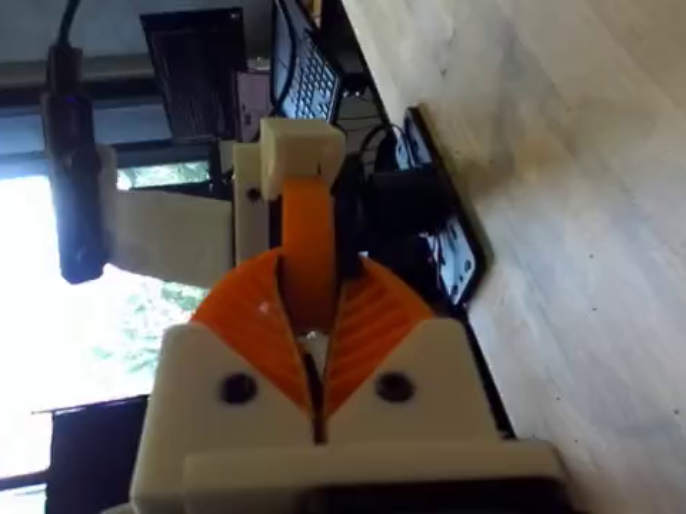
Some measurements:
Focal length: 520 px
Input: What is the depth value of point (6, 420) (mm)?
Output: 2298 mm
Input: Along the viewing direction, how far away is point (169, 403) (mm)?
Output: 133 mm
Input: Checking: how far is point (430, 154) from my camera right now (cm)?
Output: 50.9 cm
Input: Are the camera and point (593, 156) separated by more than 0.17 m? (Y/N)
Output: Y
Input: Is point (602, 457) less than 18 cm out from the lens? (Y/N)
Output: N
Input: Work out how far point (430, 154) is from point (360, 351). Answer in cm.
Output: 37.6 cm
